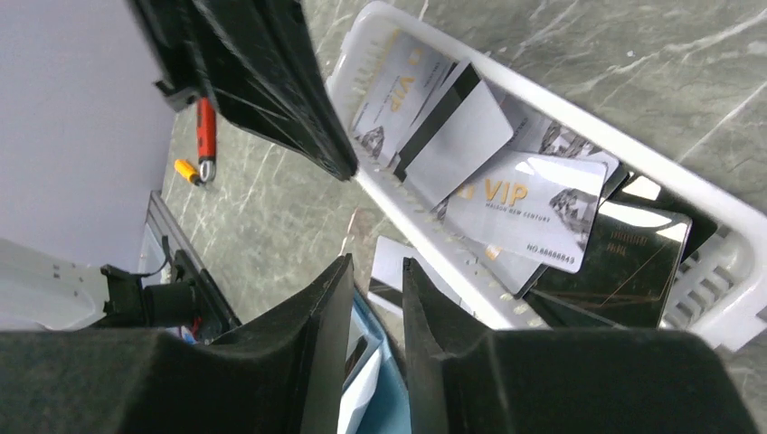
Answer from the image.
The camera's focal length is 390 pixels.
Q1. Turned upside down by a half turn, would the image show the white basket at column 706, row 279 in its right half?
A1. No.

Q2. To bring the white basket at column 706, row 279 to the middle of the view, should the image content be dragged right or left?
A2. Left.

